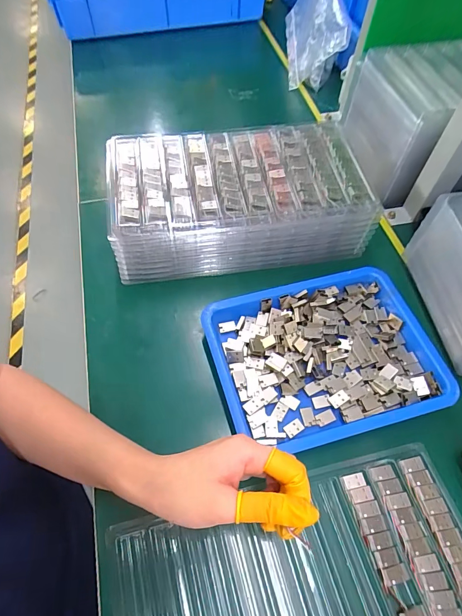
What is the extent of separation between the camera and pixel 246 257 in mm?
427

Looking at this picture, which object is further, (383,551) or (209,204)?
(209,204)

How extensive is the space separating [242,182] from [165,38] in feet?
1.977

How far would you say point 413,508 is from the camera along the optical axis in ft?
0.941

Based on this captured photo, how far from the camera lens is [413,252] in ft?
1.435

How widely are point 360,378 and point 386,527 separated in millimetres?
135

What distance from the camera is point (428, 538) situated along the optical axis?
0.274 metres

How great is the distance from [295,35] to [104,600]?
0.878 meters

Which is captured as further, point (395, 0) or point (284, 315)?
point (395, 0)

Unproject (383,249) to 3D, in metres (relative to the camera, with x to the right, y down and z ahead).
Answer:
(0.185, -0.067, 0.453)

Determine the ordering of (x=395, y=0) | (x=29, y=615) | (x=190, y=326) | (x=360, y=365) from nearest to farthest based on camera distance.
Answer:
(x=29, y=615)
(x=360, y=365)
(x=190, y=326)
(x=395, y=0)

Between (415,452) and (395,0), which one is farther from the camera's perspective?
(395,0)

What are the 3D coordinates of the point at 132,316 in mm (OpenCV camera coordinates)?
(-113, 13, 408)

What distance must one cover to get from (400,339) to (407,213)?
203mm

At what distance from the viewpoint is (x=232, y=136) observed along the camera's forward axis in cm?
46.9

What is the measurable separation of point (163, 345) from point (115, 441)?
13.5cm

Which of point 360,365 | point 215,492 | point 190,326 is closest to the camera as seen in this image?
point 215,492

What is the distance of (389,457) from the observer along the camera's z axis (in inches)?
12.45

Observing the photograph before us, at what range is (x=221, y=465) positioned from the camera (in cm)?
22.0

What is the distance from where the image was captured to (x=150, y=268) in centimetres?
41.8

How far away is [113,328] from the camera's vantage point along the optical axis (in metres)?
0.394

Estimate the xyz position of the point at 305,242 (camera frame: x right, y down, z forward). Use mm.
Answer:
(84, -71, 425)

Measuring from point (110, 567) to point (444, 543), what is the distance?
276 millimetres
